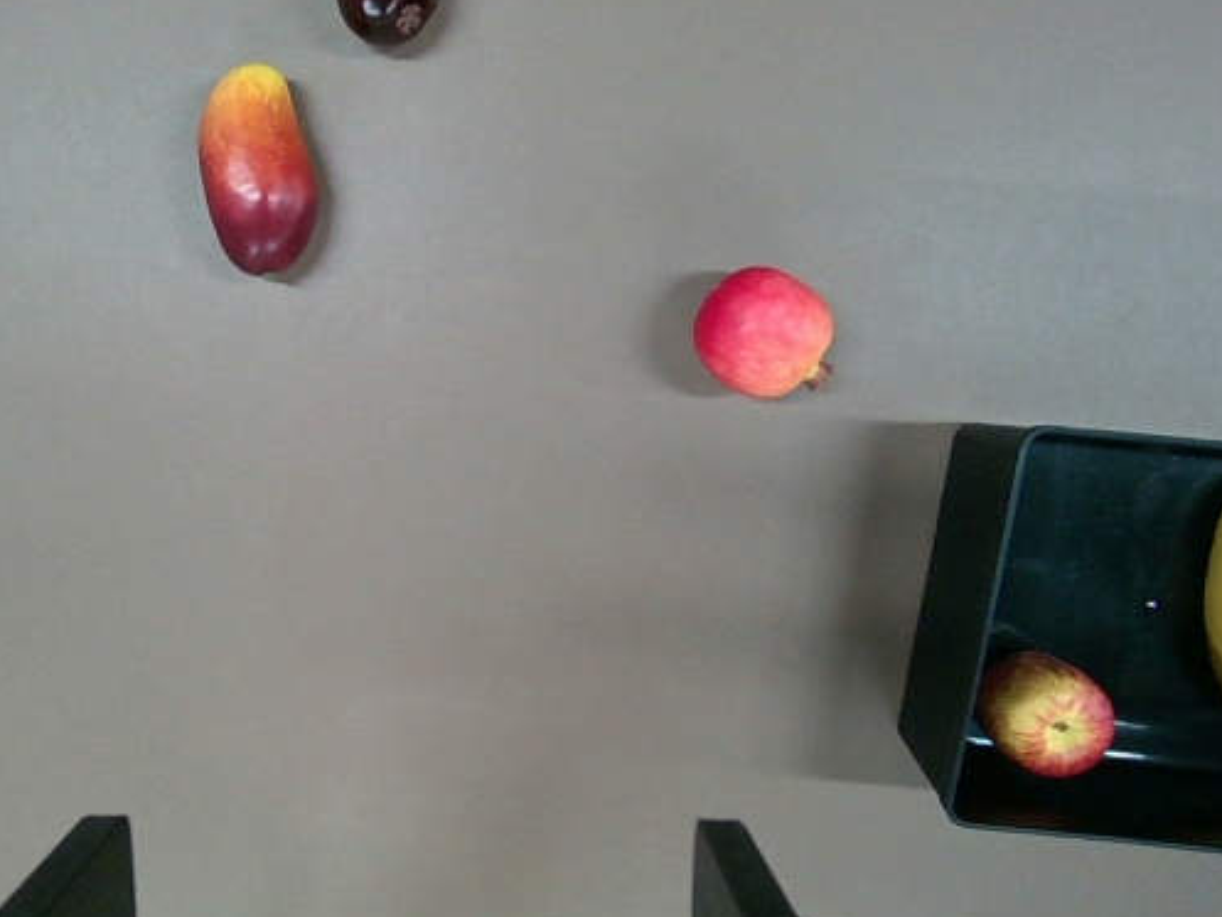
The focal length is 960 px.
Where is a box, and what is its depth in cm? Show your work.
Position in the image: (1073, 534)
Edges: (1070, 834), (1106, 435)
Size in pixels = sqrt((1106 - 1070)^2 + (834 - 435)^2) = 401 px
Actual size ≈ 25.5 cm
Distance = focal length * actual size / size in pixels = 960 * 25.5 / 401 = 61.0 cm
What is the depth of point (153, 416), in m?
0.643
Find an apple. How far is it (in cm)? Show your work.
Position in the image: (1046, 714)
Edges: (1013, 760), (1074, 668)
Size in pixels = sqrt((1074 - 1013)^2 + (760 - 668)^2) = 110 px
Actual size ≈ 6.9 cm
Distance = focal length * actual size / size in pixels = 960 * 6.9 / 110 = 60.2 cm
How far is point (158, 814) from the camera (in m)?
0.702
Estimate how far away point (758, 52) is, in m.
0.581
